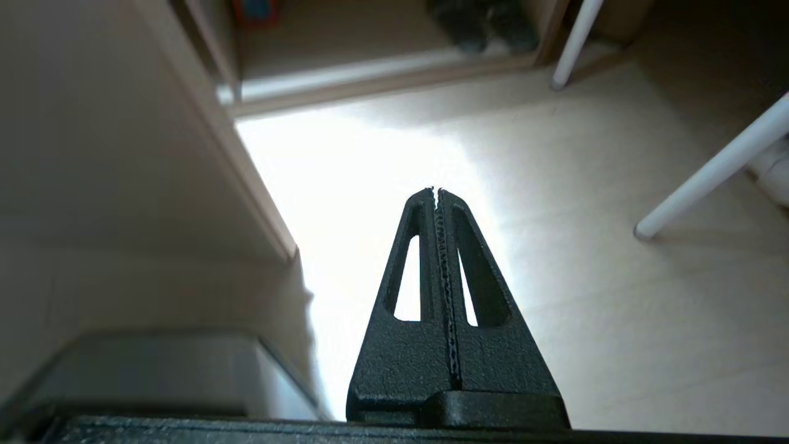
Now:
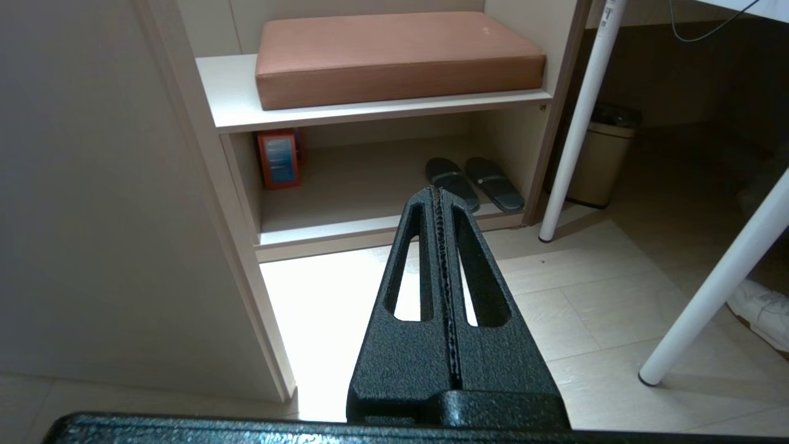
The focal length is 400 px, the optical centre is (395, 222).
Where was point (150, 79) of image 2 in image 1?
out of view
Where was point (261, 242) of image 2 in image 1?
[242, 94]
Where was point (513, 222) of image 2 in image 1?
[525, 63]
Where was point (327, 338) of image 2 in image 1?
[324, 198]
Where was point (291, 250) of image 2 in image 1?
[277, 103]
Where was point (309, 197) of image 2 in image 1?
[291, 37]
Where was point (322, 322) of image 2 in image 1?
[317, 182]
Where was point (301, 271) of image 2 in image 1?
[290, 126]
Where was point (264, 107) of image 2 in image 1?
out of view
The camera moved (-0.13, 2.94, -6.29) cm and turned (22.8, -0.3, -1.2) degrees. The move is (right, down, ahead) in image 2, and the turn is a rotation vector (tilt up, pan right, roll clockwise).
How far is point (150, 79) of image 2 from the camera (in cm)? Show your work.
Same point in image 1: out of view, so can't triangulate
Estimated depth ≈ 39.2 cm
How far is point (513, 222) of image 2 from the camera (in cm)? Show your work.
Same point in image 1: (525, 63)
Lens distortion: small
Without the rotation = (525, 63) rotated by (-22.8, 0.3, 1.2) degrees = (520, 232)
Parallax in y = 232 − 222 = 10 px
Pixels from centre = 232 − 222 = 10 px
Depth = (focal length × move down − pixels from centre × move ahead) ÷ parallax = (400 × 2.94 − 10 × (-6.29)) ÷ 10 = (1176 − (-62.9)) ÷ 10 = 1238.9 ÷ 10 = 123.9 cm
